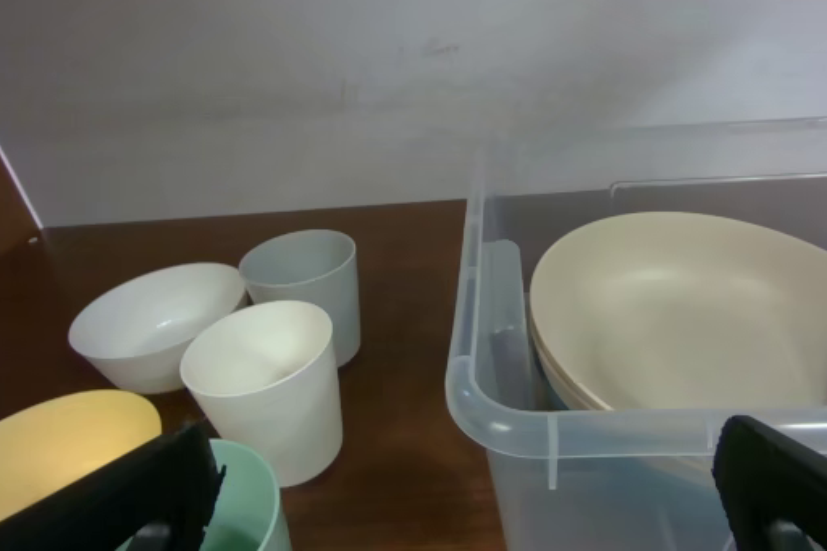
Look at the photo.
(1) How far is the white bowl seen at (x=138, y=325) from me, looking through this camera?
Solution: 408 mm
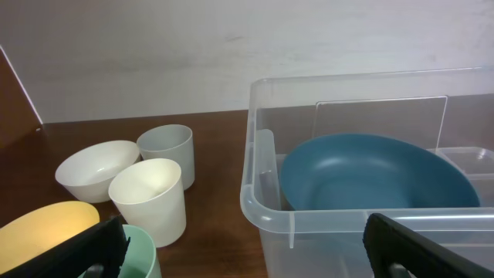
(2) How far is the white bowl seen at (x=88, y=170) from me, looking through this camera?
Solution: 406 mm
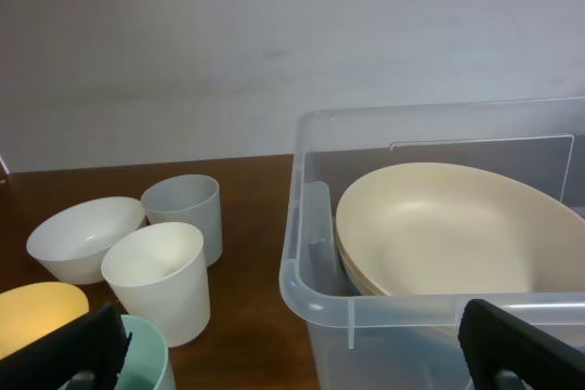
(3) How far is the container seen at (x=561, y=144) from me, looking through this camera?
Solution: 365 mm
